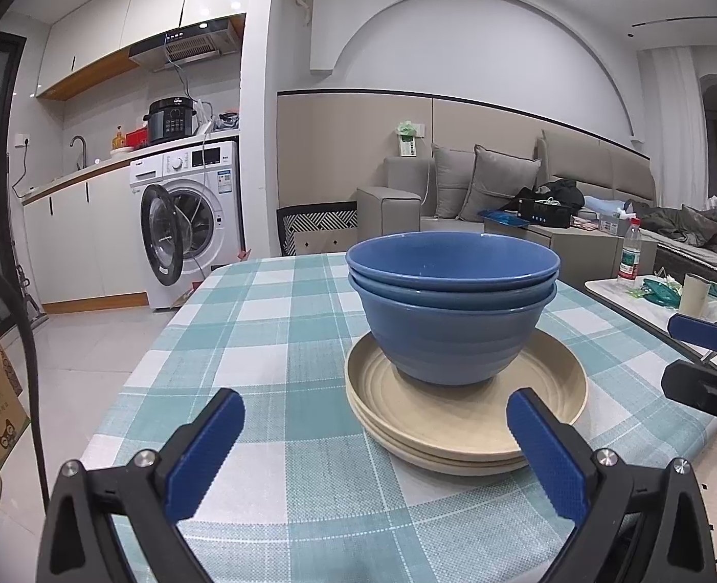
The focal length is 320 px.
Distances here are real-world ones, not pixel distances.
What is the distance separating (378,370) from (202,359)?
203 mm

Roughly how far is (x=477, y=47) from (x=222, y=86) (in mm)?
1852

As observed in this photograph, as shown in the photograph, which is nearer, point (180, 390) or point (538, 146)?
point (180, 390)

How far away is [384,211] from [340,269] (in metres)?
0.76

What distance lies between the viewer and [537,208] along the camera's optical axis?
90.3 centimetres

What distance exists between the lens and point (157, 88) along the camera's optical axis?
1526 mm

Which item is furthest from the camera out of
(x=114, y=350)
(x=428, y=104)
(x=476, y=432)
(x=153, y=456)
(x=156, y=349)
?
(x=428, y=104)

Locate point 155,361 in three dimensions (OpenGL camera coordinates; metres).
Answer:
(-0.240, -0.080, -0.308)

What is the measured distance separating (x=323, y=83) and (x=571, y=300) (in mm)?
1993

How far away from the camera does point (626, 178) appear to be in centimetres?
203.8

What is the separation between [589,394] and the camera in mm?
230

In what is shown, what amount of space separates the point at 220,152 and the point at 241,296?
3.756 ft

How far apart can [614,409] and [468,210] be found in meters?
1.65

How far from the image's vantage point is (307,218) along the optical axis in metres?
2.00

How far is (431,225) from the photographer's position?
151.8 centimetres

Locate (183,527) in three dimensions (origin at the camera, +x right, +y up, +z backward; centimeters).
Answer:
(-11.3, -14.5, -13.1)

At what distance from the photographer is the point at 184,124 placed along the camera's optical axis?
1.33 meters

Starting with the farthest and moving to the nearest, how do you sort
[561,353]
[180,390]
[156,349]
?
[156,349]
[180,390]
[561,353]

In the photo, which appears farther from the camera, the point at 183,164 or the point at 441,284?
the point at 183,164

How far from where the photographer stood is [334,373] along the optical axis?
0.978ft

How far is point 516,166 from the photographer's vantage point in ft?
5.04

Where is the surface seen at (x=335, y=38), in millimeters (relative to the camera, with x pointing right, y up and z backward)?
(-175, 1630, -1539)

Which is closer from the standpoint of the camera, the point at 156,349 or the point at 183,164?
the point at 156,349
